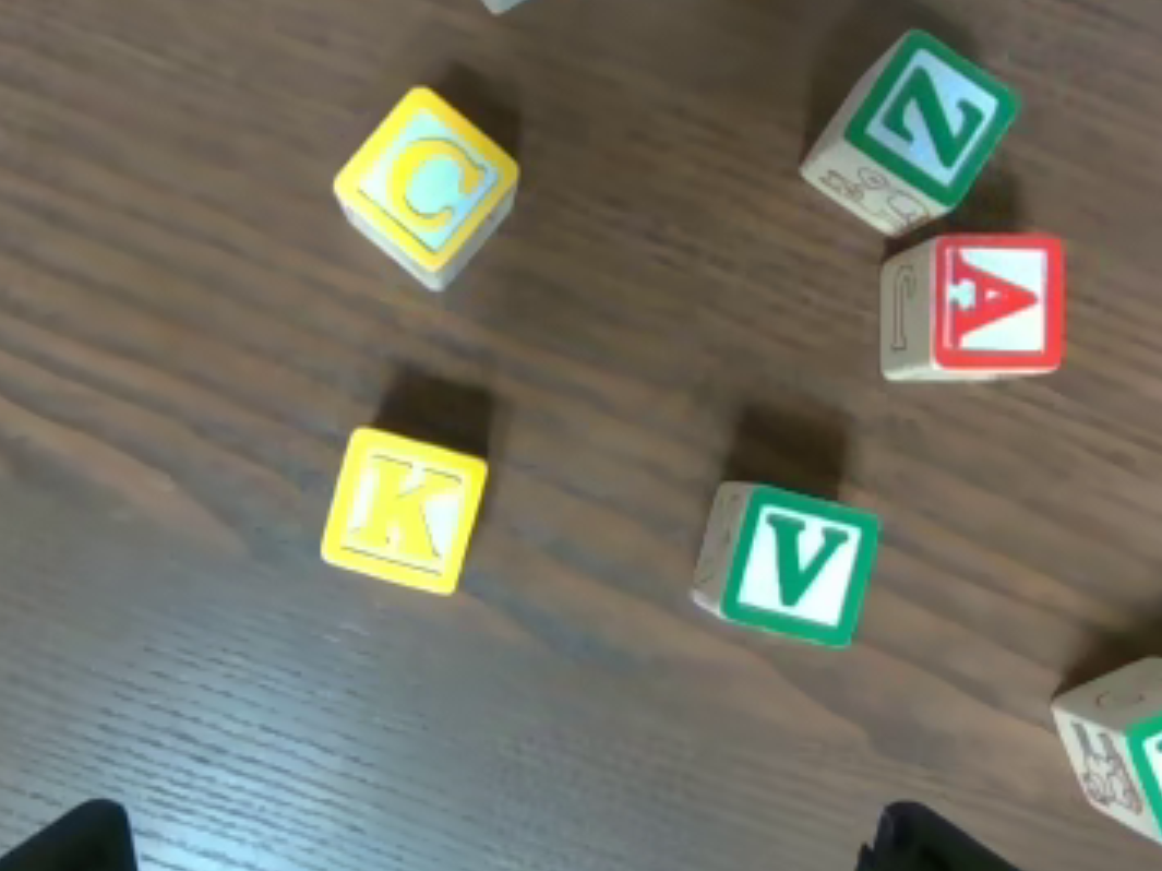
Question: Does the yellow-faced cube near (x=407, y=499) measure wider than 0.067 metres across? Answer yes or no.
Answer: no

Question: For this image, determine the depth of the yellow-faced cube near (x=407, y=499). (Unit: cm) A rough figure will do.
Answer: approximately 23 centimetres

